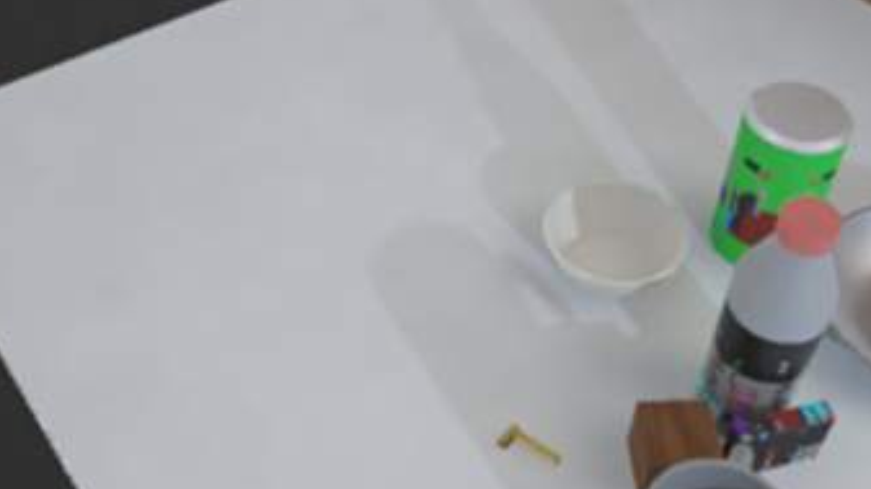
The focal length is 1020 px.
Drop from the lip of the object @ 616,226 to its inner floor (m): 0.03
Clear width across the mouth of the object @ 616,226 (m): 0.09
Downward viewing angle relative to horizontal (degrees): 48
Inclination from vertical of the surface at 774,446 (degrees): 1
